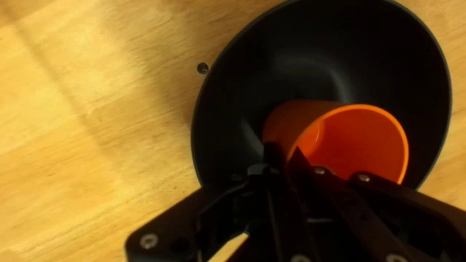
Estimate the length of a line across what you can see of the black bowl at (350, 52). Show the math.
Actual span: about 15.8 cm
Opposite edges: (200, 91), (451, 94)
Apparent span = sqrt((451 - 200)^2 + (94 - 91)^2) = 251 px
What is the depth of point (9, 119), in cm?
21.6
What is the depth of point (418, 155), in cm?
19.2
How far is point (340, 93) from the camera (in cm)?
22.9
